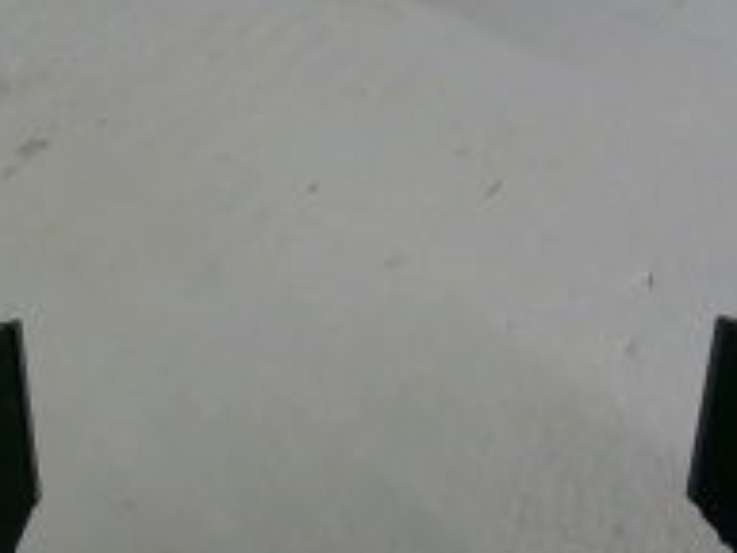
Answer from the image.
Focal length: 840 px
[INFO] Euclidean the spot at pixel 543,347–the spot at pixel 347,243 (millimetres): 51
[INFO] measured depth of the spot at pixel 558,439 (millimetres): 165
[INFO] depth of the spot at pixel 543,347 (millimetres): 180
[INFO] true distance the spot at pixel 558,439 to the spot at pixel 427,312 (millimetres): 40
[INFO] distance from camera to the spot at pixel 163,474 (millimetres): 161
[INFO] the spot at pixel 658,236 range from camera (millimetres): 198
